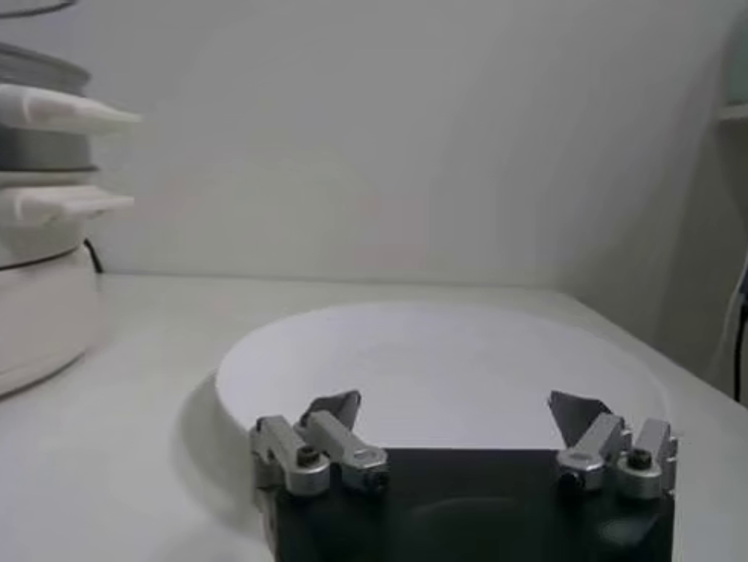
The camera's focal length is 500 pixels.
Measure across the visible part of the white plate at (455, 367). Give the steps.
Actual span ≈ 30.6 cm
Opposite edges: (219, 371), (655, 378)
Span in pixels = √((655 - 219)² + (378 - 371)²) = 436 px
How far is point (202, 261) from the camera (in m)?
0.673
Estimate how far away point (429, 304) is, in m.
0.507
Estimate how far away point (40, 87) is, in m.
0.317
